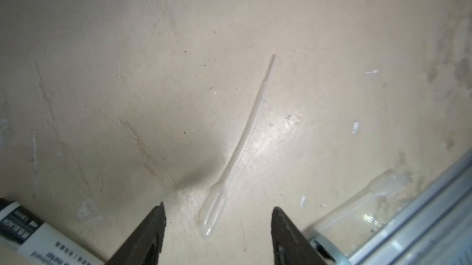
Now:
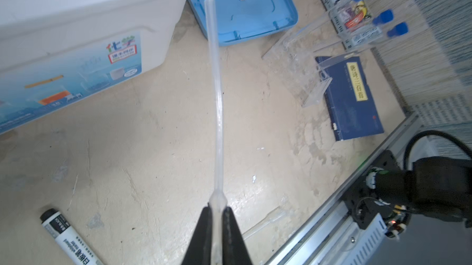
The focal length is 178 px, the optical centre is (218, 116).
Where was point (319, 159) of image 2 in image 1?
[467, 88]
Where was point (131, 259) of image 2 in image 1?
[161, 258]
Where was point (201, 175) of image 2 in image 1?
[265, 126]
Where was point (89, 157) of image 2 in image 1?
[46, 100]
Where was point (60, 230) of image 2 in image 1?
[19, 239]
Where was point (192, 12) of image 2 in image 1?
out of view
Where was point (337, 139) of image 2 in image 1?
out of view
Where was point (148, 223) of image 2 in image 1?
[180, 208]
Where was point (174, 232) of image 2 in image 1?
[224, 217]
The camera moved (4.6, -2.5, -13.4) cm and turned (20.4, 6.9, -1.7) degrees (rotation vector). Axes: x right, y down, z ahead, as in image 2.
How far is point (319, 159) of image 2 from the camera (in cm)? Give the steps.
Match in image 1: (467, 88)
Lens distortion: small
Without the rotation = (467, 88) rotated by (-20.4, -6.9, 1.7) degrees = (415, 158)
Shift in x = 415 − 319 = 96 px
Pixels from centre = 415 − 218 = 197 px
Depth = (focal length × move right − pixels from centre × move ahead) ÷ shift = (178 × 4.6 − 197 × (-13.4)) ÷ 96 = (818.8 − (-2639.8)) ÷ 96 = 3458.6 ÷ 96 = 36.0 cm
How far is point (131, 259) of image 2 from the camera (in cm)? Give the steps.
Match in image 1: (161, 258)
Lens distortion: small, but non-square pixels can throw off triangulation
Depth ≈ 21.9 cm
